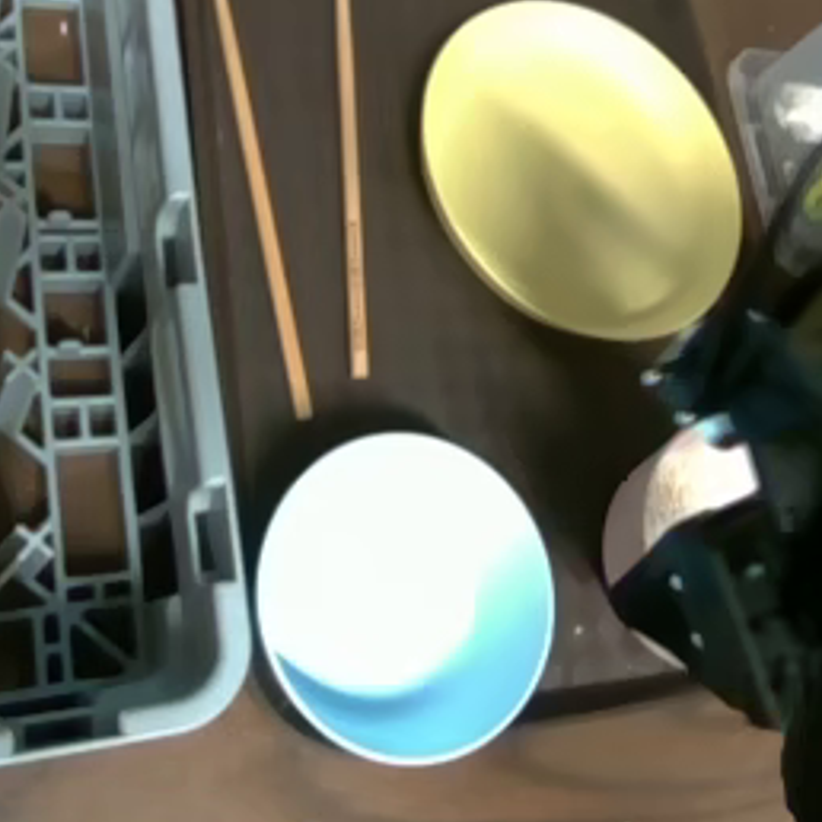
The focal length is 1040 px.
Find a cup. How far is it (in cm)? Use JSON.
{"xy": [403, 562], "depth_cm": 42.7}
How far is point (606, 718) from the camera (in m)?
0.449
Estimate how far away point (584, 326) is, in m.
0.496
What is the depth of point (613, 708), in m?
0.450
